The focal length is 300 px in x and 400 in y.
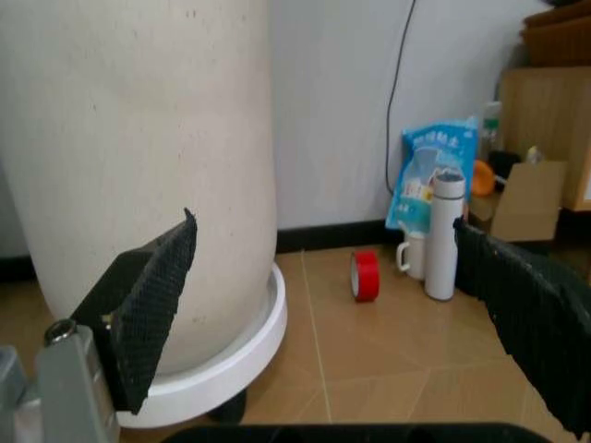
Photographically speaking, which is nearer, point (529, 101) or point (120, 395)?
point (120, 395)

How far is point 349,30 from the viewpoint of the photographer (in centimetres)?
83.2

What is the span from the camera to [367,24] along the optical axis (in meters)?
0.829

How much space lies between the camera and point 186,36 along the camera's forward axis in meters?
0.340

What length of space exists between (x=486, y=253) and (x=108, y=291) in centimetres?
12.1

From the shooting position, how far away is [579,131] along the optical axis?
64.3 centimetres

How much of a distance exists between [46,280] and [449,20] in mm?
1022

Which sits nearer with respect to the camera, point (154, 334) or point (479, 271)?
point (154, 334)

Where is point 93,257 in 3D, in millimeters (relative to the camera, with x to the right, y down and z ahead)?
(-253, 31, 370)

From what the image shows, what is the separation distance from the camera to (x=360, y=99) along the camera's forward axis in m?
0.880

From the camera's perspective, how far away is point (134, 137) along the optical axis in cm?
34.0

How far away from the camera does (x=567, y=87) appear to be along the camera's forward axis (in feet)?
2.188

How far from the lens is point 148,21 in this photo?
1.049ft

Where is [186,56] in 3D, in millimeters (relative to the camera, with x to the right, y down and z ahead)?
(-125, -146, 344)

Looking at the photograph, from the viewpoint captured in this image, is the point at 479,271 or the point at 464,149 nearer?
the point at 479,271

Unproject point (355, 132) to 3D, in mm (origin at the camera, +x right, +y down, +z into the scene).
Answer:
(186, -209, 905)

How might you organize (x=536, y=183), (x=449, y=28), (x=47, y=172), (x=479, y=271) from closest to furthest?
(x=479, y=271) → (x=47, y=172) → (x=536, y=183) → (x=449, y=28)

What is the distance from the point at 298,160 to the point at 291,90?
15.5 centimetres

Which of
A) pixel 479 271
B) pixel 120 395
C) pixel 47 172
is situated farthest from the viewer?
pixel 47 172

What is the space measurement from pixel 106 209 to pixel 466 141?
840mm

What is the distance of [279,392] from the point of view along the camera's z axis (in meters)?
0.560

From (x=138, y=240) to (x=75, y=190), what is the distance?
0.083 m

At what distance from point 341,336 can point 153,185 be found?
1.540 ft
